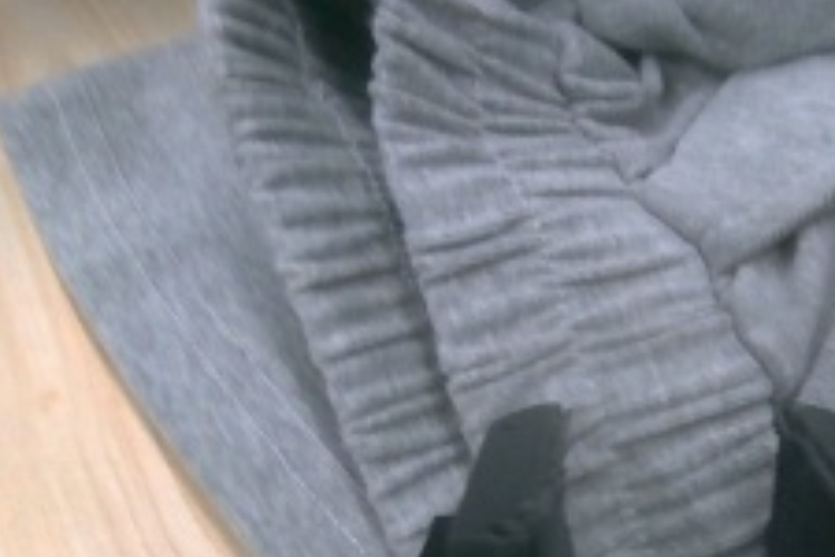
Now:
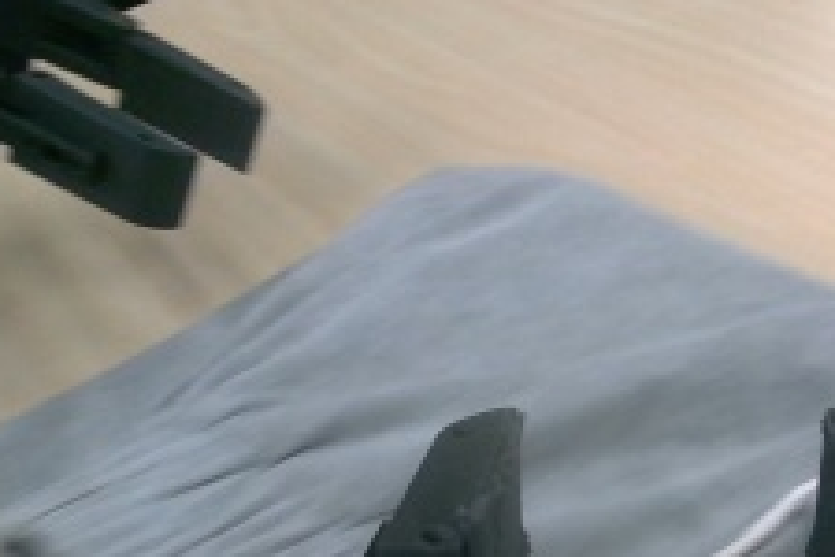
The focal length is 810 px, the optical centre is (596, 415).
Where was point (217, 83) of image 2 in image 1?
moved
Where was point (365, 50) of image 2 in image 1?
out of view
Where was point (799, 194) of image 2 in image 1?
out of view
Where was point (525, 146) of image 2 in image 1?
out of view
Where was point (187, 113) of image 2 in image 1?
out of view
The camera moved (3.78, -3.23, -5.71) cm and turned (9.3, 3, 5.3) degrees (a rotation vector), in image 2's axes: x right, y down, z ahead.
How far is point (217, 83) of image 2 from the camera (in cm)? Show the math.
Same point in image 1: it moved, so can't triangulate
Depth ≈ 23.9 cm
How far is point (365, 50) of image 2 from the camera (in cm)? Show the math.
Same point in image 1: out of view, so can't triangulate
Depth ≈ 36.8 cm
